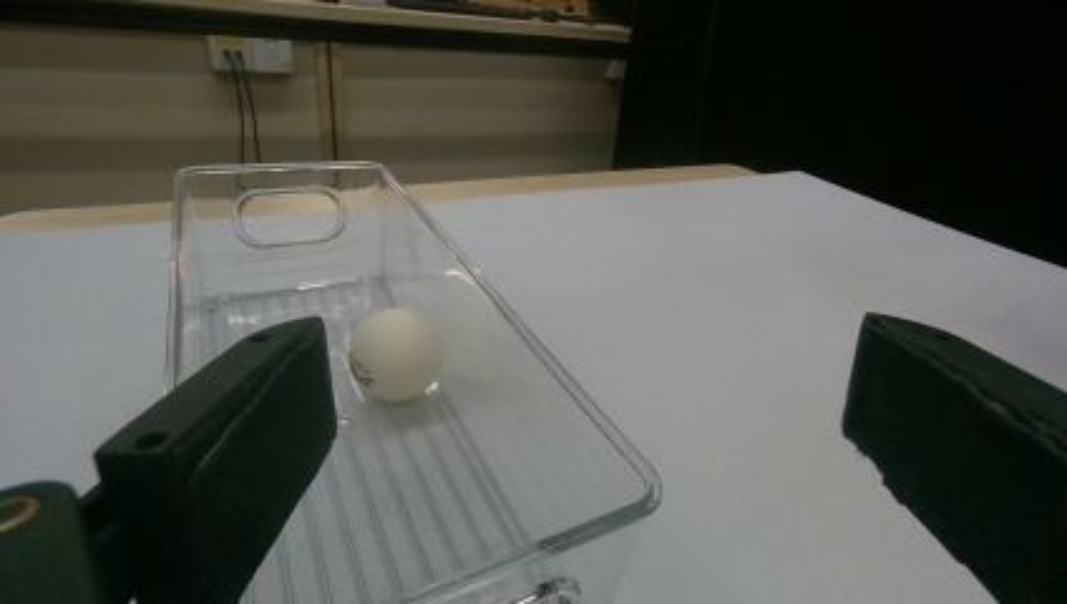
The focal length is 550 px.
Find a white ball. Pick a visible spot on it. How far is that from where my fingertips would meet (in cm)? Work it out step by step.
Where the fingertips would meet: pixel (580, 338), depth ≈ 11.4 cm
White ball: pixel (398, 346), depth ≈ 23.5 cm
Ahead = object depth − fingertip depth = 23.5 − 11.4 = 12.1 cm
Right of the fingertips ≈ -6.8 cm
Down from the fingertips ≈ 1.1 cm
Straight-line distance = √(ahead² + right² + down²) = √(12.1² + (-6.8)² + 1.1²) = 13.9 cm
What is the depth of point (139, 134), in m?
1.229
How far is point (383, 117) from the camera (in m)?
1.488
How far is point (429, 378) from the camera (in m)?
0.247
